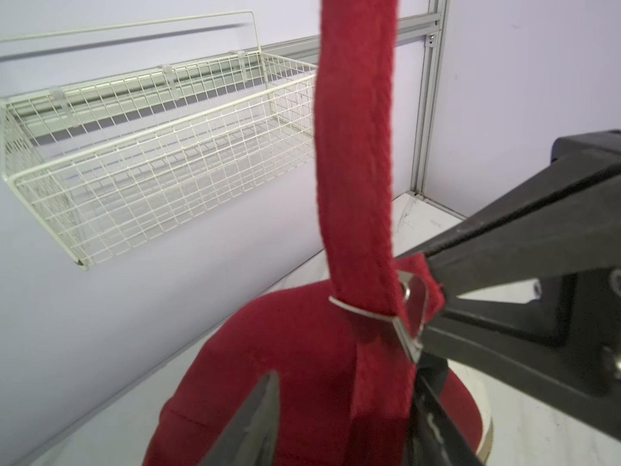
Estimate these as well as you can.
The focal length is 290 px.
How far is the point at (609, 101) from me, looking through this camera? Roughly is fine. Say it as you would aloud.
Forty-three centimetres.

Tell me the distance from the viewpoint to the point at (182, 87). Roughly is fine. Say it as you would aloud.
Thirty-six centimetres.

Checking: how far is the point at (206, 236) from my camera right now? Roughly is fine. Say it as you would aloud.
Fifty centimetres.

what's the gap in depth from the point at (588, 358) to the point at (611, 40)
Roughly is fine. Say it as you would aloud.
Thirty-three centimetres.

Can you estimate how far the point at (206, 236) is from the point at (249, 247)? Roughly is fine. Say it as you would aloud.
Nine centimetres.

